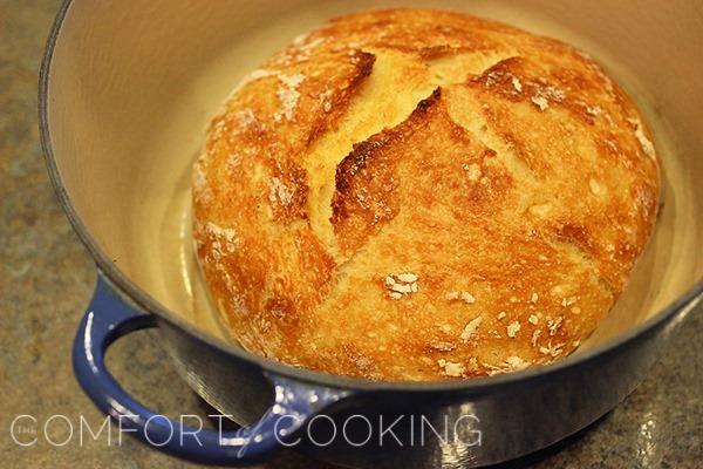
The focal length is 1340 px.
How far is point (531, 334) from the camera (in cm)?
59.5
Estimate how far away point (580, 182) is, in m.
0.616
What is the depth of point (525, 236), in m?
0.600
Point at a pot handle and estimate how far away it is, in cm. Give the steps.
Location: (164, 428)
Opposite edges: (73, 348), (293, 442)
Size in the image = sqrt((293 - 73)^2 + (442 - 348)^2) = 239 px
True size: about 9.1 cm
Distance = focal length * true size / size in the image = 1340 * 9.1 / 239 = 51.0 cm
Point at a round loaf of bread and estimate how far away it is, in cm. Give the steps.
Location: (422, 199)
Opposite edges: (193, 221), (657, 175)
Size in the image = sqrt((657 - 193)^2 + (221 - 175)^2) = 466 px
True size: about 21.3 cm
Distance = focal length * true size / size in the image = 1340 * 21.3 / 466 = 61.2 cm
